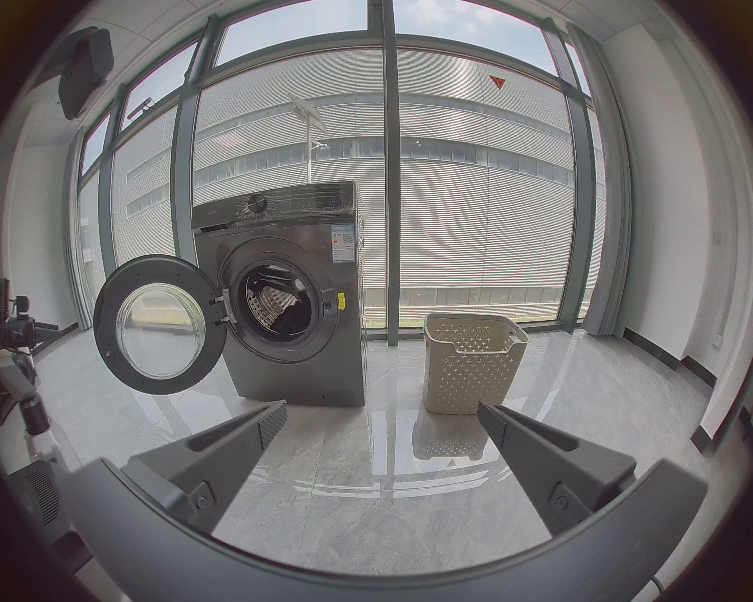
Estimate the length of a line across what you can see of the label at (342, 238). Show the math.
Real size ≈ 10.9 cm
Opposite edges: (342, 224), (343, 262)
Apparent size = sqrt((343 - 342)^2 + (262 - 224)^2) = 38 px
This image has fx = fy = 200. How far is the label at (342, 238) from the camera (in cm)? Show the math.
Distance from the camera = focal length * real size / apparent size = 200 * 10.9 / 38 = 57.4 cm
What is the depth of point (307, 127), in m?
0.97
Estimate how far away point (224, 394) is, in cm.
79.8
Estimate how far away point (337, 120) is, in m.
0.97
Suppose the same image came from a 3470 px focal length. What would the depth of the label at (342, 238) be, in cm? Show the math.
Distance from the camera = focal length * real size / apparent size = 3470 * 10.9 / 38 = 995.3 cm
